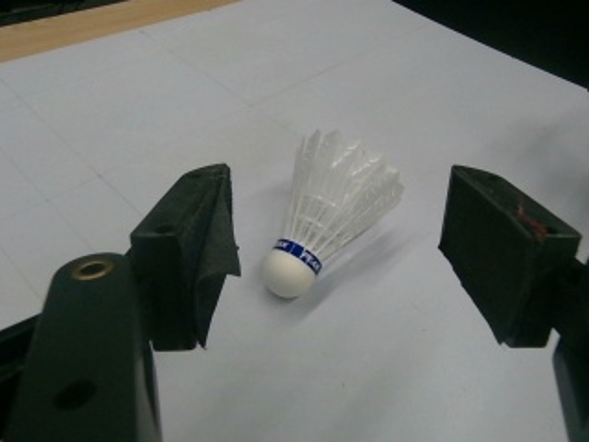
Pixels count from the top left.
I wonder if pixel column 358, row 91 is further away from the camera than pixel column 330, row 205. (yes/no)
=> yes
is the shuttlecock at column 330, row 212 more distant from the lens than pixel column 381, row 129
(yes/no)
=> no
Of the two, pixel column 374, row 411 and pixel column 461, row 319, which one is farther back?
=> pixel column 461, row 319
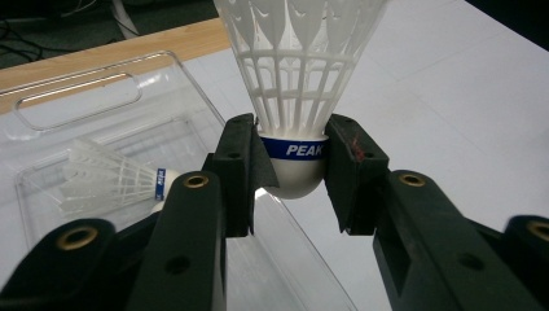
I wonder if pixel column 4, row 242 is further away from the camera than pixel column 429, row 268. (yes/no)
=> yes
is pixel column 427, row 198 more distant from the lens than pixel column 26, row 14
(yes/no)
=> no
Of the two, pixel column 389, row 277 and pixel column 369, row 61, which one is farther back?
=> pixel column 369, row 61
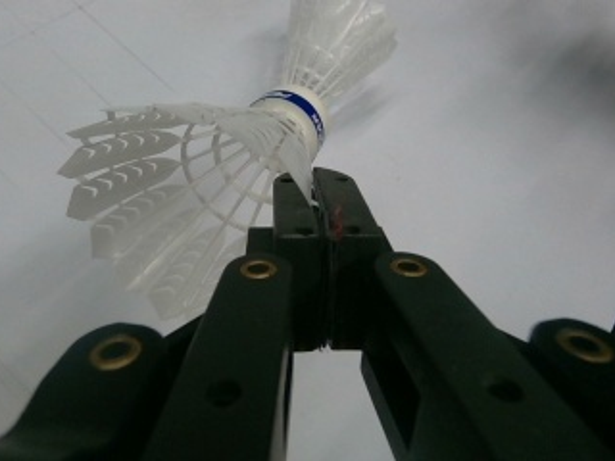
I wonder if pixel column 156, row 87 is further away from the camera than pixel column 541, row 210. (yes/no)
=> no
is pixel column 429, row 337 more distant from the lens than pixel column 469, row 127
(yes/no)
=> no
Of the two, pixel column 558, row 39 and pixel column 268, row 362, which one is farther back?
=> pixel column 558, row 39
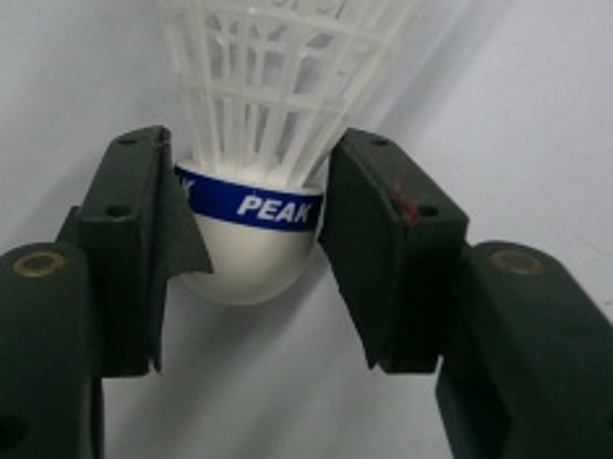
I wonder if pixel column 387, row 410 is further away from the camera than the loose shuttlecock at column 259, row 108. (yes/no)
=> yes
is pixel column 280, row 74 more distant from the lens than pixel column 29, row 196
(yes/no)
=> no
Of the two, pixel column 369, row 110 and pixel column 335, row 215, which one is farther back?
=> pixel column 369, row 110
